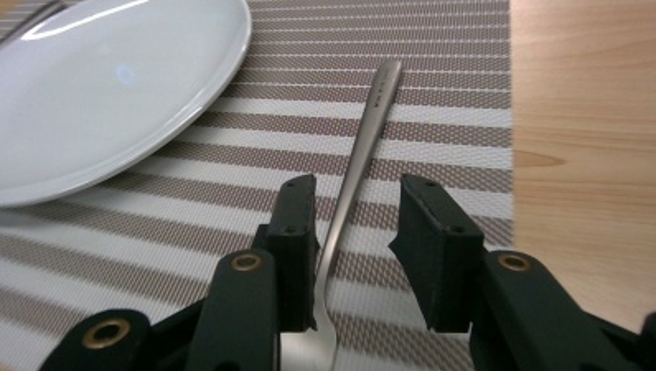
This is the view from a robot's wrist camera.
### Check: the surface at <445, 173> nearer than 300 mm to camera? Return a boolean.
True

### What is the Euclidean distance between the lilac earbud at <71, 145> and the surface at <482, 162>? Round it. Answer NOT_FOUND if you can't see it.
NOT_FOUND

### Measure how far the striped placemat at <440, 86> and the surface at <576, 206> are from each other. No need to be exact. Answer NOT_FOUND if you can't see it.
80 mm.

